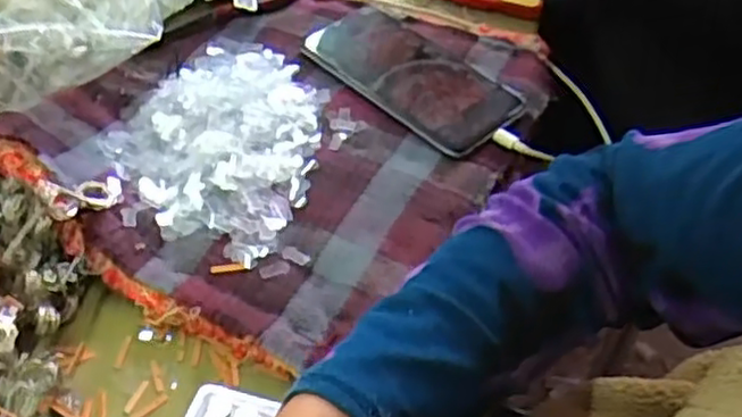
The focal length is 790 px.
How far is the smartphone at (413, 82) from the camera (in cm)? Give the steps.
Edge pixels: (326, 25), (495, 132)
True size across the line of sight ~ 14.4 cm
Size in the image = sqrt((495 - 326)**2 + (132 - 25)**2) = 200 px
Depth = focal length * true size / size in the image = 790 * 14.4 / 200 = 56.9 cm
